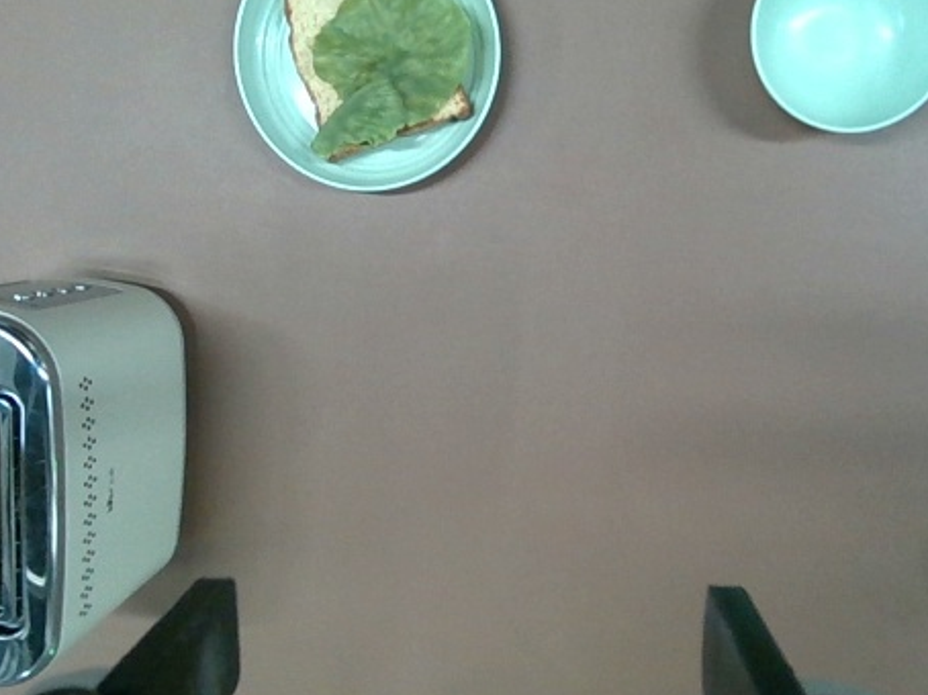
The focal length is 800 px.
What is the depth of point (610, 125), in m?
0.59
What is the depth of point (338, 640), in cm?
68.3
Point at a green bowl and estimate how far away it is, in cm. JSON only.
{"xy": [857, 9], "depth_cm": 55.6}
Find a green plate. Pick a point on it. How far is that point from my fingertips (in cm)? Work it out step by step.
Where the fingertips would meet: at (471, 629), depth ≈ 16.4 cm
Green plate: at (276, 101), depth ≈ 59.8 cm
Forward = object depth - fingertip depth = 59.8 - 16.4 = 43.4 cm
Right of the fingertips ≈ -17.5 cm
Down from the fingertips ≈ -23.5 cm
Straight-line distance = sqrt(forward^2 + right^2 + down^2) = sqrt(43.4^2 + (-17.5)^2 + (-23.5)^2) = 52.4 cm
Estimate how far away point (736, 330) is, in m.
0.61
